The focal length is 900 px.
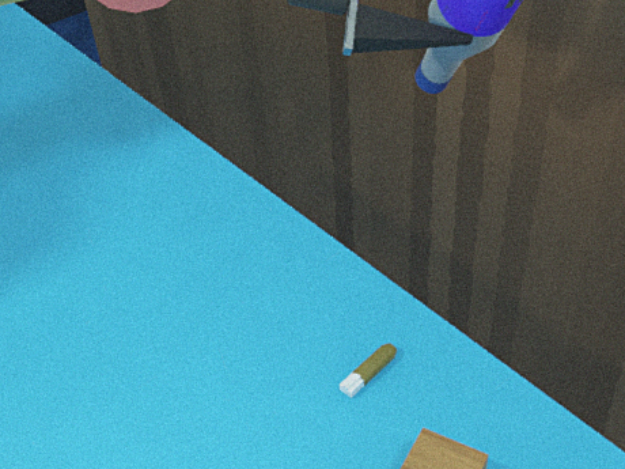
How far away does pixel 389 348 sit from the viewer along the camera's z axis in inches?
27.73

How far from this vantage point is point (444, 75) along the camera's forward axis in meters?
0.754

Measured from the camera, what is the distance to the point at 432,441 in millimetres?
599

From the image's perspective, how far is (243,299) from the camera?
2.515 ft

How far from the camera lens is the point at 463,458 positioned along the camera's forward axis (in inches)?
23.15

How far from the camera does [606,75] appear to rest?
92.2cm
